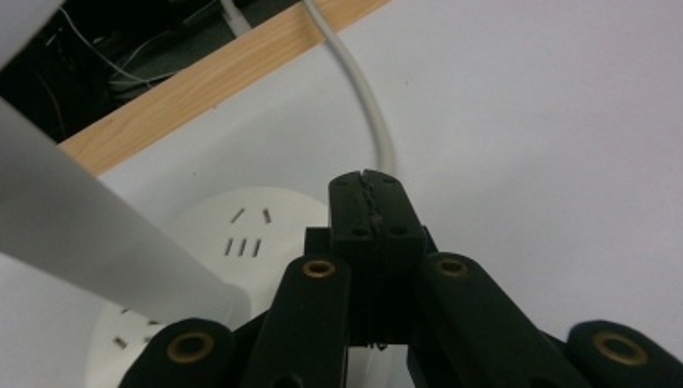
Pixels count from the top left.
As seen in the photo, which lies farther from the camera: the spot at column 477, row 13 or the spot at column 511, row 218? The spot at column 477, row 13.
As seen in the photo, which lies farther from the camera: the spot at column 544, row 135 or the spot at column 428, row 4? The spot at column 428, row 4.
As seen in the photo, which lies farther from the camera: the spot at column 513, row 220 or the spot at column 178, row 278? The spot at column 513, row 220.
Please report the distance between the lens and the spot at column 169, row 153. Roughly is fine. Close to 24 cm.
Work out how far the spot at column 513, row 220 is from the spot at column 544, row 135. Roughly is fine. It comes to 5 cm.
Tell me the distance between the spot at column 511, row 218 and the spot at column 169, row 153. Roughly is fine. It comes to 19 cm.
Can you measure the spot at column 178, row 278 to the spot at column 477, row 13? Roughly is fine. 22 cm or so.
